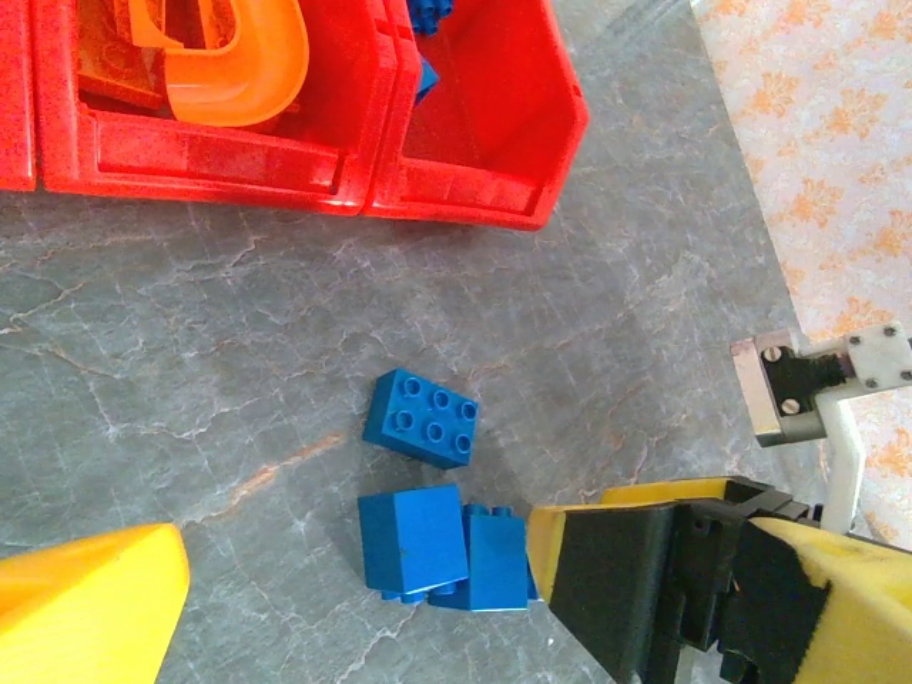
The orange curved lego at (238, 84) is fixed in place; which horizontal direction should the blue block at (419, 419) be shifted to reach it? left
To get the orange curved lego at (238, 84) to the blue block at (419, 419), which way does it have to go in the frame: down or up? down
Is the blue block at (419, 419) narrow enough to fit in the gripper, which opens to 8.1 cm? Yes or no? yes
